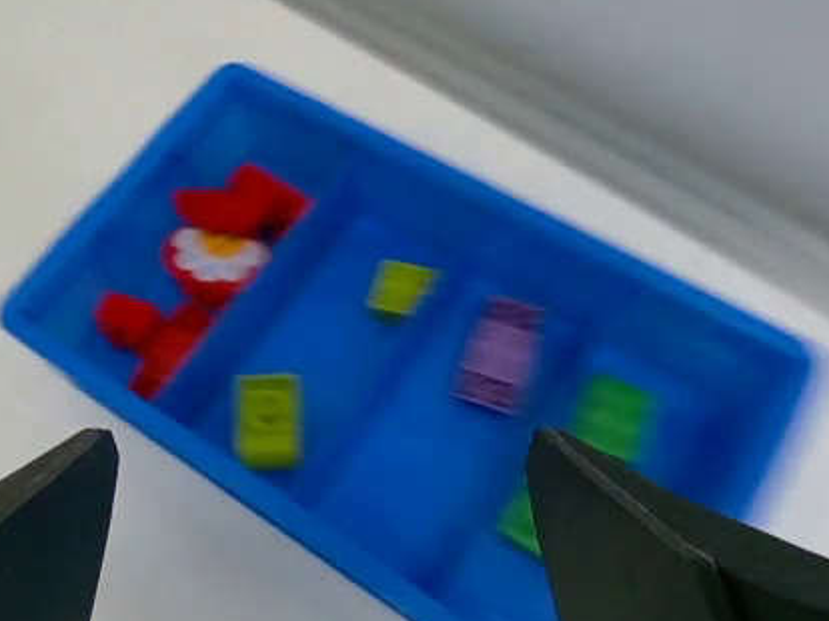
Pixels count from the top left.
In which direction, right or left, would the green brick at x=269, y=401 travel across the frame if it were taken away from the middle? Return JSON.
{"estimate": "left"}
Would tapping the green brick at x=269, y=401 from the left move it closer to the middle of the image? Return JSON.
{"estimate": "yes"}
